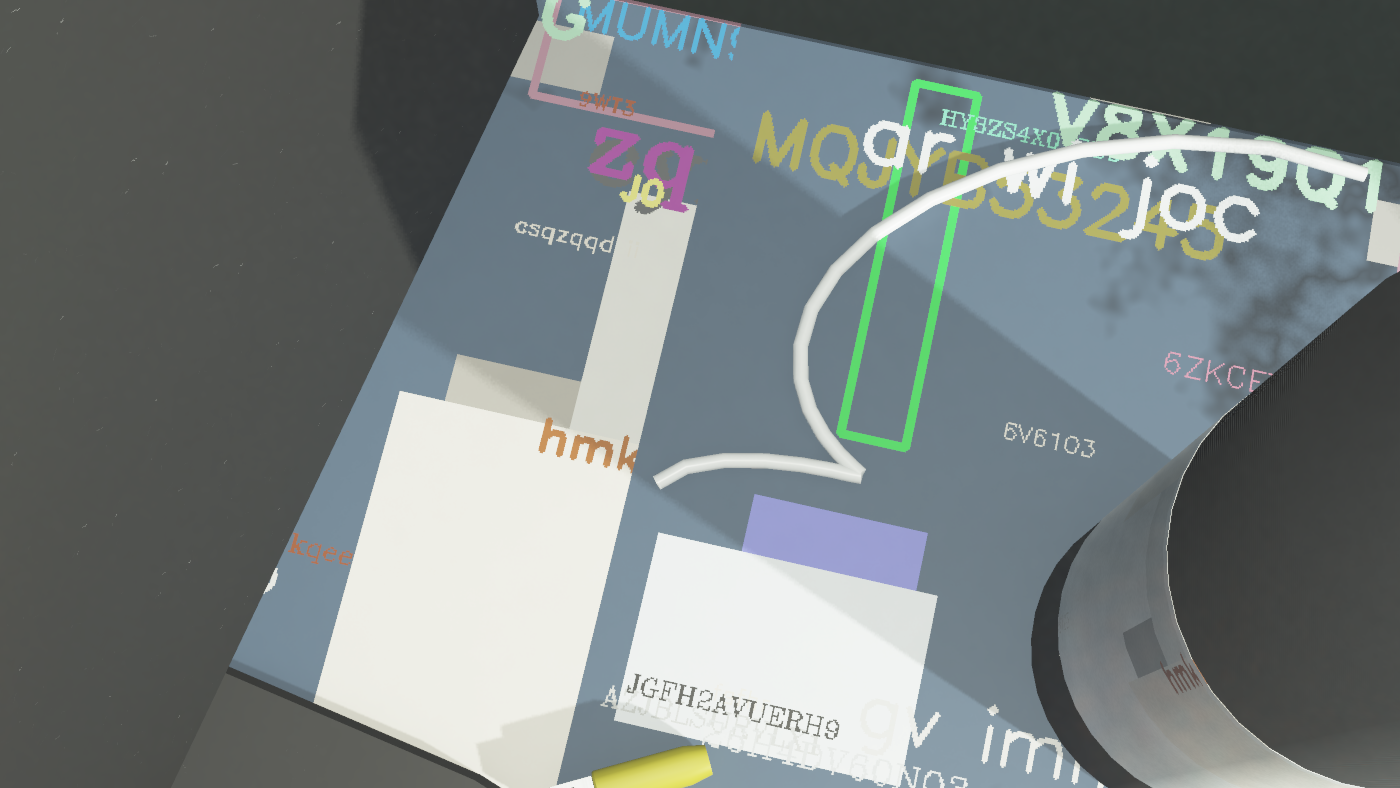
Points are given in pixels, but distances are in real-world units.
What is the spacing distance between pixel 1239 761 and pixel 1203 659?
41 millimetres

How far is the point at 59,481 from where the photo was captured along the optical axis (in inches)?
11.98

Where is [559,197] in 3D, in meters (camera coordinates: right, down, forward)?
(-0.042, -0.059, 0.560)

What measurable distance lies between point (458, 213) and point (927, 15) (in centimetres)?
56.8

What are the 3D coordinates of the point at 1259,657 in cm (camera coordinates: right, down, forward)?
(10.0, 4.7, 33.5)

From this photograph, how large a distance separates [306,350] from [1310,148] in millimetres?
321

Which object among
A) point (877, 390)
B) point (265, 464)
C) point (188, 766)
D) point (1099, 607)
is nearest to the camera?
point (265, 464)

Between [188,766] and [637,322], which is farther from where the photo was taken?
[637,322]

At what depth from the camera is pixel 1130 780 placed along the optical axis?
1.599 ft

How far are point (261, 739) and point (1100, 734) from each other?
224mm

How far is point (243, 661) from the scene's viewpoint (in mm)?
525

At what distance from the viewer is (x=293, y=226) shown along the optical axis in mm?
365

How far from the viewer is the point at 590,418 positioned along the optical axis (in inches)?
21.38

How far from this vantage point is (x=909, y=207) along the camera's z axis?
1.821 ft

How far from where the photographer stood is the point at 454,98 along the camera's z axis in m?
0.438

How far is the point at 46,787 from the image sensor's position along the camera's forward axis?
35.4 cm

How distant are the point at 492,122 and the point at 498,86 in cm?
9.5

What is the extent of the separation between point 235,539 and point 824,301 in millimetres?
206

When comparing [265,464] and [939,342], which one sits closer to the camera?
[265,464]

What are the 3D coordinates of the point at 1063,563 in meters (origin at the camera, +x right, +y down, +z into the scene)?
(0.100, 0.047, 0.515)

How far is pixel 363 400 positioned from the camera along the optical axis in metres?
0.544

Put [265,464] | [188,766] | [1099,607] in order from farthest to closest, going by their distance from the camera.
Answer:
[188,766], [1099,607], [265,464]

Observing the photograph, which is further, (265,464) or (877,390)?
(877,390)
